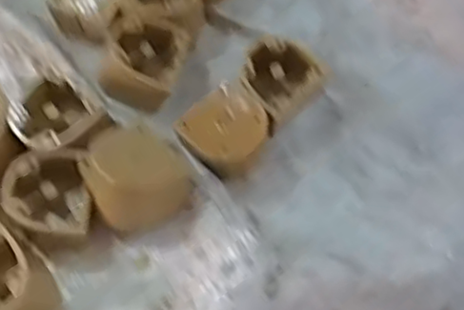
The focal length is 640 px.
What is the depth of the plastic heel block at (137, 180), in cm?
36.9
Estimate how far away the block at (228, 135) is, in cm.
38.9
